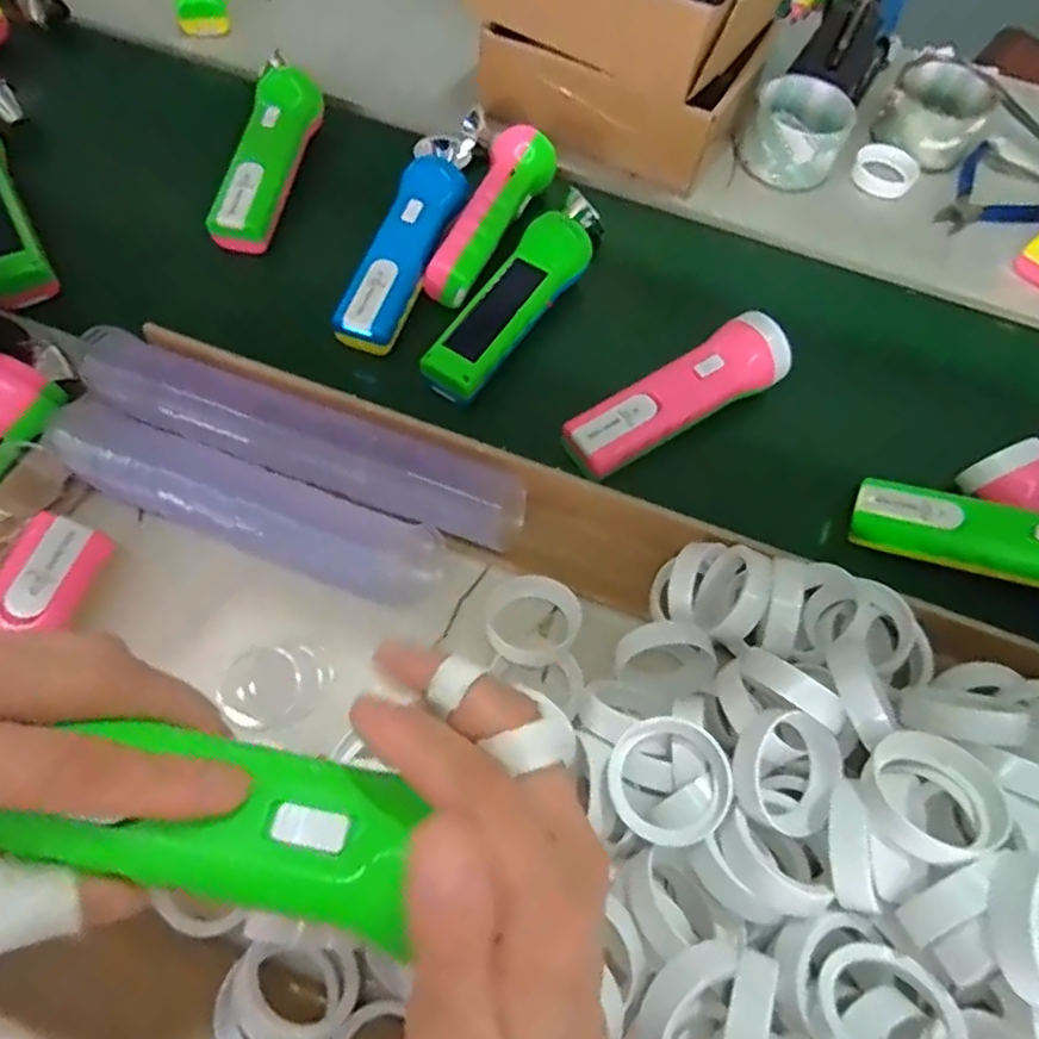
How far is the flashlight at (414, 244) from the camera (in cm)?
54.6
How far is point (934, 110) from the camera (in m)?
0.62
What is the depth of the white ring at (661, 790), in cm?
33.2
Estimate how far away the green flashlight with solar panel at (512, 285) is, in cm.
52.8
